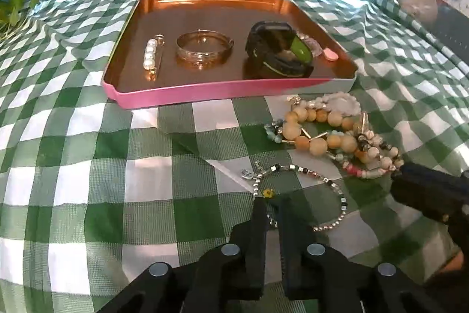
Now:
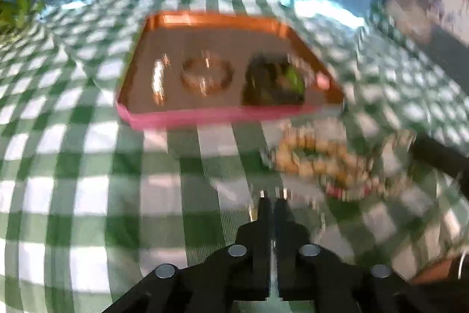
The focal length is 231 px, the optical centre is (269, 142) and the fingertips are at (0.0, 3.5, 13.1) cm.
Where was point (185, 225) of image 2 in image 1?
[176, 213]
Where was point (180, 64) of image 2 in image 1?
[174, 42]
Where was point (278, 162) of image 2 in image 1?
[286, 136]
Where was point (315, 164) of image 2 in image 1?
[329, 137]
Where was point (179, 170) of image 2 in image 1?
[171, 149]
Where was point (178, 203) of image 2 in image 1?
[168, 187]
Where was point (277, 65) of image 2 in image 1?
[280, 38]
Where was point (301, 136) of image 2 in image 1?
[310, 109]
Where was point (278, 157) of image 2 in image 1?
[286, 130]
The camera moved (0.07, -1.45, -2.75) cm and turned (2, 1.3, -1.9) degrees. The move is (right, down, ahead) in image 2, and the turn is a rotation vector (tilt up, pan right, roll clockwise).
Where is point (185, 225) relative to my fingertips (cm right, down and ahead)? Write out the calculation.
Same point in image 1: (176, 213)
Lens distortion: large, but it has little effect on this depth
Without the rotation = (176, 213) rotated by (-2, -1.3, 1.9) degrees = (166, 219)
Shift in x = 166 - 185 = -19 px
Pixels from centre = 166 - 269 = -103 px
Depth = (focal length · move right - pixels from centre · move ahead) / shift = (231 · 0.07 - (-103) · (-2.75)) / (-19) = (16.17 - 283.25) / (-19) = -267.08 / (-19) = 14.1 cm
Right of the camera ≈ -5.7 cm
Down from the camera ≈ 5.6 cm
From the fingertips = (right, down, depth) - fingertips = (-5.7, 5.6, 14.1) - (0.0, 3.5, 13.1) = (-5.7, 2.1, 1.0) cm
Would closing now pinch that exact spot? no
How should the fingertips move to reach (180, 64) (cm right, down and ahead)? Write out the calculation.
Same point in image 1: (174, 42)
Lens distortion: too large to triangulate
Depth by eye ≈ 26.2 cm
Right of the camera ≈ -11.2 cm
Down from the camera ≈ -9.8 cm
From the fingertips = (right, down, depth) - fingertips = (-11.2, -9.8, 26.2) - (0.0, 3.5, 13.1) = (-11.2, -13.3, 13.1) cm
Would closing now pinch that exact spot? no
